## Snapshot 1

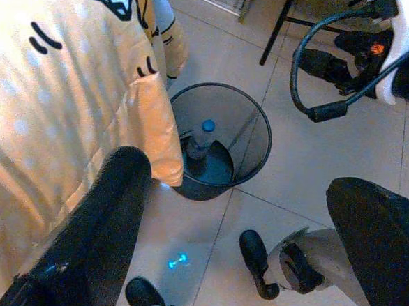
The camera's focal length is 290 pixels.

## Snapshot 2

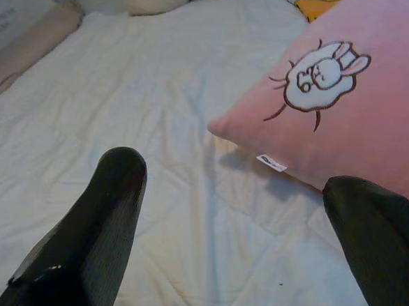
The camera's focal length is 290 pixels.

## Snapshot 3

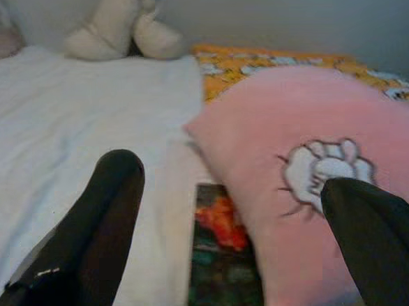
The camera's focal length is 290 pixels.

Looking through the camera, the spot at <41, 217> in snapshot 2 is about 13.9 inches away.
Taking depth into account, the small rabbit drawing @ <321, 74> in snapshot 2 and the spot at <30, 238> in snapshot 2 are 14.0 inches apart.
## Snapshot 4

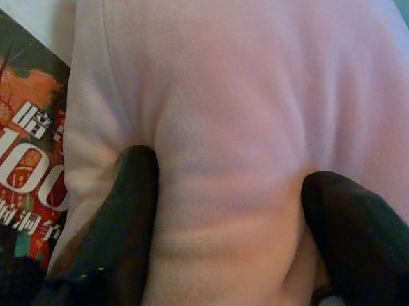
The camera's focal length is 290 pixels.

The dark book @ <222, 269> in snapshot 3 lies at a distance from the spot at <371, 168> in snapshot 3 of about 7.2 inches.
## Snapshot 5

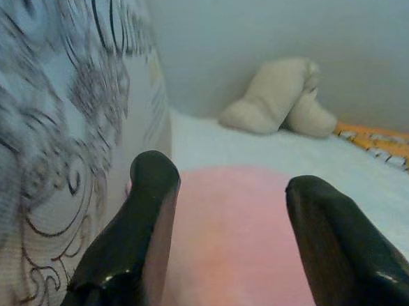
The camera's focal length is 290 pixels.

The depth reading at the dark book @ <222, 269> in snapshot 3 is 12.3 inches.
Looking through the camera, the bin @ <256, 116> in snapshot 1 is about 26.1 inches away.
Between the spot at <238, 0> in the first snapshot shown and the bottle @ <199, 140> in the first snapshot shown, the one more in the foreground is the bottle @ <199, 140> in the first snapshot shown.
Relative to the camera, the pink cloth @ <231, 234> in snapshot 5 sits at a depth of 9.1 inches.
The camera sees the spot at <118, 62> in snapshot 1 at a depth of 11.2 inches.
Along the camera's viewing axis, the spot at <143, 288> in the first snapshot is 25.9 inches out.
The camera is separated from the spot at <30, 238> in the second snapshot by 13.1 inches.
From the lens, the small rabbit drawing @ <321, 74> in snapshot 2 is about 10.1 inches away.
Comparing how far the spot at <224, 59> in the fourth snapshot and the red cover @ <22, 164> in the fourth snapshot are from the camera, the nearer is the spot at <224, 59> in the fourth snapshot.
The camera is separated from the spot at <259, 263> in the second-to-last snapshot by 2.8 inches.
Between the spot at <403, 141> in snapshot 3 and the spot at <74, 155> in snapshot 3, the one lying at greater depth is the spot at <74, 155> in snapshot 3.
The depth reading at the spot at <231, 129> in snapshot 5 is 43.1 inches.
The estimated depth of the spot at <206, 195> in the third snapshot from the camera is 16.0 inches.
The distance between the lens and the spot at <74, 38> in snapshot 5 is 7.0 inches.
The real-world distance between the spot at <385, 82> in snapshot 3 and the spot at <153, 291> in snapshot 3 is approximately 42.8 inches.
